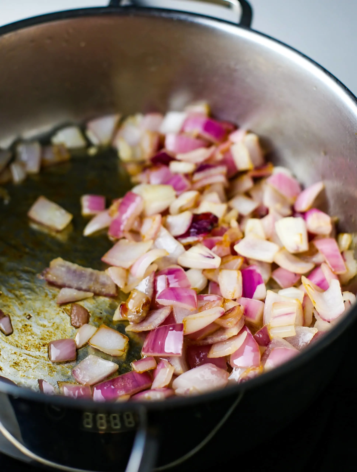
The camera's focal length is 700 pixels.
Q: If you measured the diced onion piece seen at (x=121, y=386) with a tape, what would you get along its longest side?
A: Roughly 2.7 centimeters.
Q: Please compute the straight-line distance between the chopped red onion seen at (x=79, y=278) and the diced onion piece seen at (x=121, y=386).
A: Roughly 6.9 centimeters.
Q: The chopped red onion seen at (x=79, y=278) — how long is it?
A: Roughly 3.7 centimeters.
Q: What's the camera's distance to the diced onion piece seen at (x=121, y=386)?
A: Roughly 30.8 centimeters.
